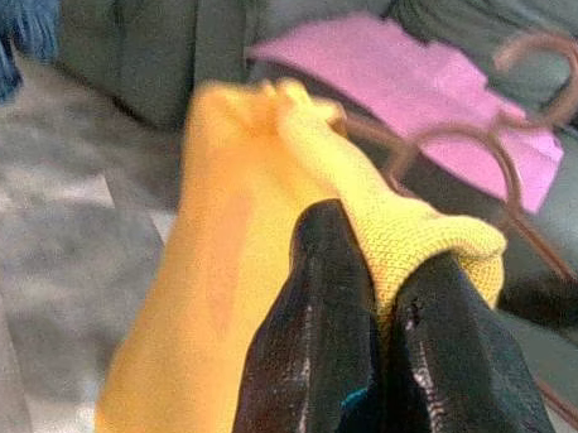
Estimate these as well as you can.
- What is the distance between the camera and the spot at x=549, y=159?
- ~0.909 meters
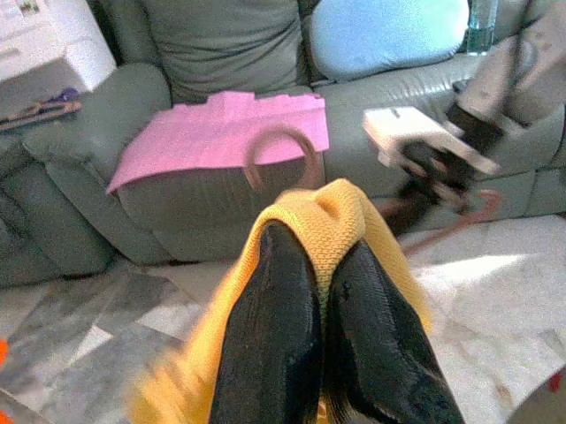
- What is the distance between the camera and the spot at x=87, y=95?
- ~1.060 meters
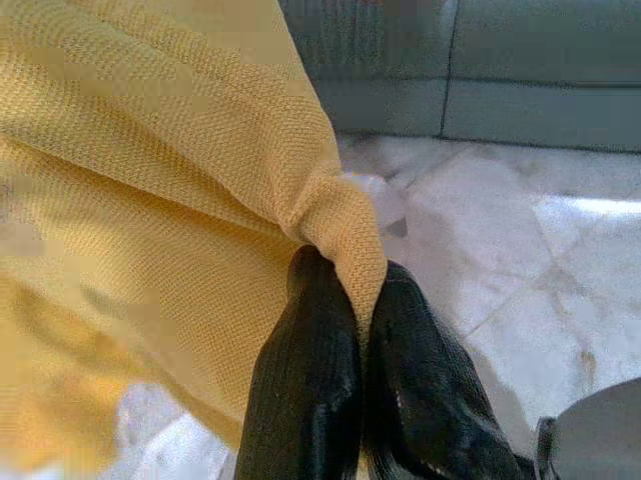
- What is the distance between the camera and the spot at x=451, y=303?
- ~0.801 meters
